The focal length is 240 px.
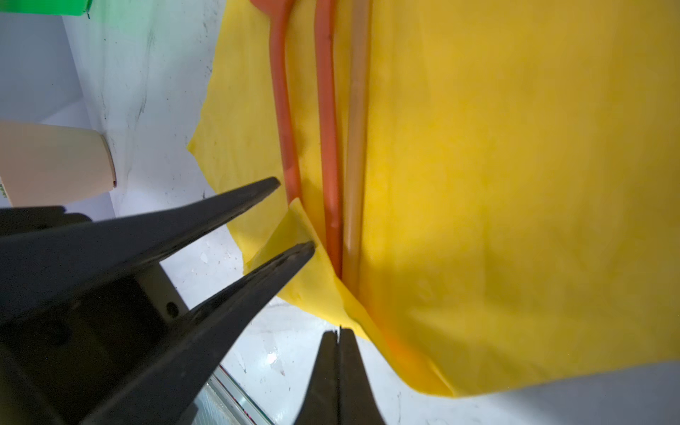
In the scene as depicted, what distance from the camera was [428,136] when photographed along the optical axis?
3.09 inches

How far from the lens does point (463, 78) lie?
0.226 feet

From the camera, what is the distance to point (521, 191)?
0.07 m

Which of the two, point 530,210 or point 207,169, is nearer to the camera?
point 530,210

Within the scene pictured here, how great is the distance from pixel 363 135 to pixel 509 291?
0.07m

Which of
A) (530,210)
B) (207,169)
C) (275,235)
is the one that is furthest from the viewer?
(207,169)

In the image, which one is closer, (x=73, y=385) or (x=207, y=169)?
(x=73, y=385)

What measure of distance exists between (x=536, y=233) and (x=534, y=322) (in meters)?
0.03

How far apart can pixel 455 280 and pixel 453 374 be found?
35 millimetres

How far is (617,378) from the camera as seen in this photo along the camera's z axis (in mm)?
64

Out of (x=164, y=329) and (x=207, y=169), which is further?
(x=207, y=169)

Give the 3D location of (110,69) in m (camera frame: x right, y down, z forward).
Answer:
(-0.299, -0.170, 0.315)

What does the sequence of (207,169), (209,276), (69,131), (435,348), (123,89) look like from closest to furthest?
(435,348) → (207,169) → (209,276) → (123,89) → (69,131)

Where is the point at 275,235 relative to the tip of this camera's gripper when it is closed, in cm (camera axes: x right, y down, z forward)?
(-3.1, -3.6, 3.0)

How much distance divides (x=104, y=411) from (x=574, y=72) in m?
0.14

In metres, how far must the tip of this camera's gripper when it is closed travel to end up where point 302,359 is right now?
0.08

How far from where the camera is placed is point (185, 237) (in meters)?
0.08

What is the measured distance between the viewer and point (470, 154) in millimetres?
72

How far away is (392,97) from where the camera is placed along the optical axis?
3.28 inches

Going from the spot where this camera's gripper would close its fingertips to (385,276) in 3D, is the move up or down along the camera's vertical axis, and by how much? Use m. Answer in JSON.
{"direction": "up", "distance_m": 0.022}

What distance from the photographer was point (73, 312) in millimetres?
77

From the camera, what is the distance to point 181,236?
7.8 centimetres

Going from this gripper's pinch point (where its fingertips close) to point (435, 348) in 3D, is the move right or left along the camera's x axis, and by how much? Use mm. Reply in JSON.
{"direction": "right", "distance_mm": 39}

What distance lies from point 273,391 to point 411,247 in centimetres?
18.9

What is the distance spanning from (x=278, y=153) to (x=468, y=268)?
0.10 m

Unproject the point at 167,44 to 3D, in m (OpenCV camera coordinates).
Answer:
(-0.135, -0.121, 0.191)

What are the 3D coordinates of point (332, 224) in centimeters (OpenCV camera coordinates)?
(-0.2, 0.8, 10.8)
